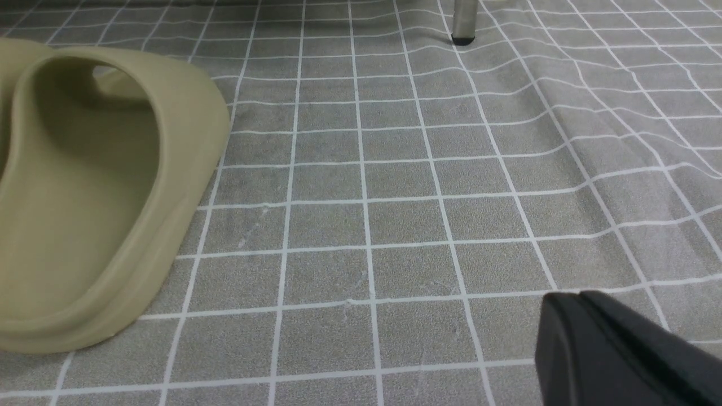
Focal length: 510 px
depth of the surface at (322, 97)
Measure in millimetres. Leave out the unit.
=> 420
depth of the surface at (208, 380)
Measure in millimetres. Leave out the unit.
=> 243
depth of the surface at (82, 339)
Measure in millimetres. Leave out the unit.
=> 246
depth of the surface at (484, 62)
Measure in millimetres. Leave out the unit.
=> 456
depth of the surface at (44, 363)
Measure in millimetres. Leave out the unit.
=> 248
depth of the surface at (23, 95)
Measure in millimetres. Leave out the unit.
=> 297
